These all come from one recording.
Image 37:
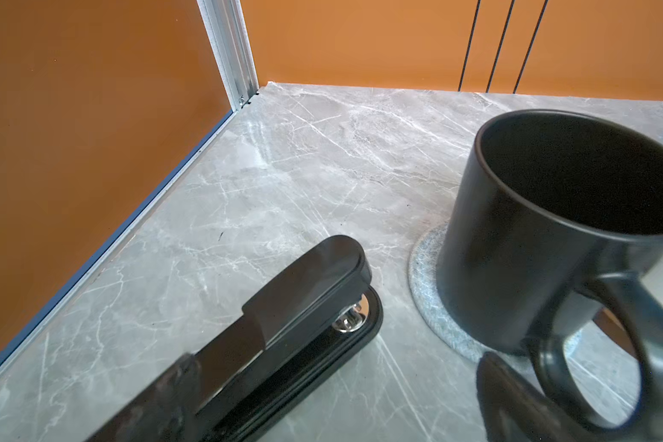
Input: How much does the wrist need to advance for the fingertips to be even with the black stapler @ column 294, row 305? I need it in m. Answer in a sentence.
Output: In the pointing direction, the distance still to close between the jaws and the black stapler @ column 294, row 305 is 0.037 metres.
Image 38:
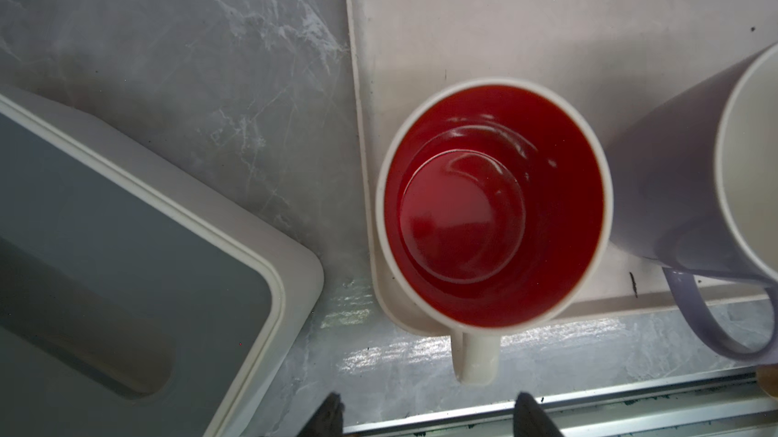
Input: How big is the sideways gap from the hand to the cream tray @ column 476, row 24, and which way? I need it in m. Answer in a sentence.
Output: The horizontal offset in the image from the tool tip to the cream tray @ column 476, row 24 is 0.031 metres to the right.
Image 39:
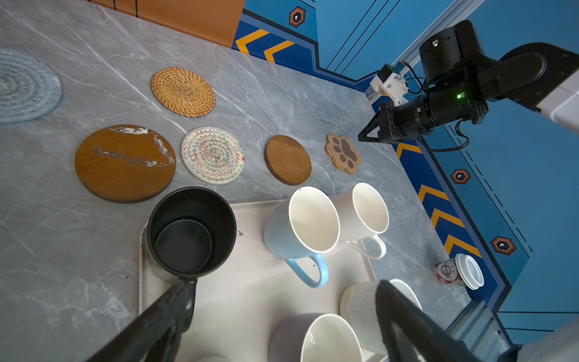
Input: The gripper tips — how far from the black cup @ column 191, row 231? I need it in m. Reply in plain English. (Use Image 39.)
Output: Straight-line range from the fingertips to the black cup @ column 191, row 231: 0.222 metres.
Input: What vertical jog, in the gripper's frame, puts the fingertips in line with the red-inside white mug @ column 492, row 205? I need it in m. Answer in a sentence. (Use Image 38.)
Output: In gripper coordinates, the vertical delta from the gripper's pointing axis to the red-inside white mug @ column 492, row 205 is 0.024 metres up.
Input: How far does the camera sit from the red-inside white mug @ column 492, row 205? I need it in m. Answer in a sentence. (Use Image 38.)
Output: As far as I can tell, the red-inside white mug @ column 492, row 205 is 0.174 metres from the camera.
